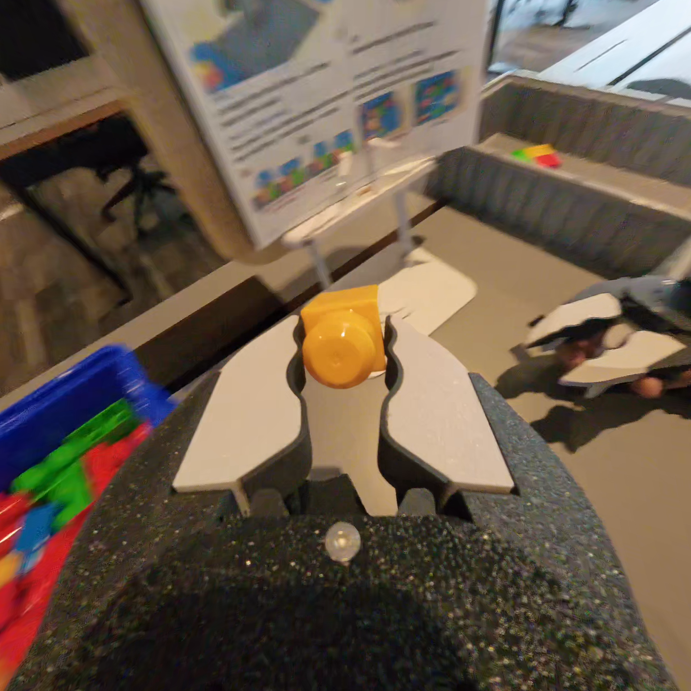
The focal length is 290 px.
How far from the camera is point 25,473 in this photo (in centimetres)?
31.7

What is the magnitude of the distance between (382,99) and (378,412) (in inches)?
12.82

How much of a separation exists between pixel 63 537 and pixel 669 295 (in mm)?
608

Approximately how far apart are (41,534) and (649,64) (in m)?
1.456

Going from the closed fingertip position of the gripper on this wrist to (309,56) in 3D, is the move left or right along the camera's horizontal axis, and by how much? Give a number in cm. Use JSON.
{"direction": "left", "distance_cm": 2.7}

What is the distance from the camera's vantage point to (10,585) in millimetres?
269

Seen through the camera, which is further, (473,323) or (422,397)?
(473,323)

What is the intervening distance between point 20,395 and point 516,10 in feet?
17.032

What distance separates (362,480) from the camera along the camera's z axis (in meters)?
0.316

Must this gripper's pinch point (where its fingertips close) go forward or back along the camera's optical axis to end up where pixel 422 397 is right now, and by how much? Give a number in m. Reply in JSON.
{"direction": "back", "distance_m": 0.060}

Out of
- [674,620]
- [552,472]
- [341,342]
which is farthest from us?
[674,620]

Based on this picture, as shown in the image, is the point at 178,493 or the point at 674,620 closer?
the point at 178,493

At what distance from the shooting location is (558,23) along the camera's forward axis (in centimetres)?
287.1

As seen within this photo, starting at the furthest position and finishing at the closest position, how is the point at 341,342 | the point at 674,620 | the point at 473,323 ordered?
the point at 473,323
the point at 674,620
the point at 341,342

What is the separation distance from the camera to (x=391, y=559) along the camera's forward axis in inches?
1.84

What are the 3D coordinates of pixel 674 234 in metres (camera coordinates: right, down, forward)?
(0.398, -0.135, 0.351)

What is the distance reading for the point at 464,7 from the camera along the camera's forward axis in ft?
0.823

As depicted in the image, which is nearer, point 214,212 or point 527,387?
point 214,212

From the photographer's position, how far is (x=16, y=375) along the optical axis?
55.45 inches

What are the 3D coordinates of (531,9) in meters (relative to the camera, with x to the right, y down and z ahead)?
(2.017, -3.657, 3.152)

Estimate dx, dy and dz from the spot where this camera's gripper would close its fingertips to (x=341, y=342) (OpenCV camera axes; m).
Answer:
(-0.001, 0.011, -0.044)

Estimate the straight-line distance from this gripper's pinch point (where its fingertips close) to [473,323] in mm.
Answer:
318

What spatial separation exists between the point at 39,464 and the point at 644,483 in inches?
25.44

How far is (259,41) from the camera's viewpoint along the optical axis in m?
0.197

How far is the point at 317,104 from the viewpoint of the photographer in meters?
0.245

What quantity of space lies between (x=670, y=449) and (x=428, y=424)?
0.396m

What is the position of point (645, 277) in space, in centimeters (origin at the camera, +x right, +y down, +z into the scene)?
(27.9, -6.3, 27.0)
